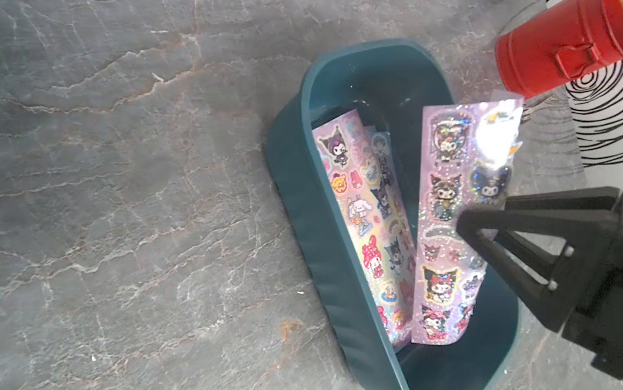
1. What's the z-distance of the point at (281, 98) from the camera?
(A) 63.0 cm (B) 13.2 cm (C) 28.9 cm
(C) 28.9 cm
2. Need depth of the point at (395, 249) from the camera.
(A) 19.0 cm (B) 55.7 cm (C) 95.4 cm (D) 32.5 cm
(D) 32.5 cm
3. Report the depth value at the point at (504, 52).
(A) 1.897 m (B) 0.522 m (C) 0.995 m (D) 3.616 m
(B) 0.522 m
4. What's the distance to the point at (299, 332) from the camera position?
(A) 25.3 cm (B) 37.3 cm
(A) 25.3 cm
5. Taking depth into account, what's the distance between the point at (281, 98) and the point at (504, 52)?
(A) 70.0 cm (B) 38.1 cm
(B) 38.1 cm
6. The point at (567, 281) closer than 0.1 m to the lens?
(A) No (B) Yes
(A) No
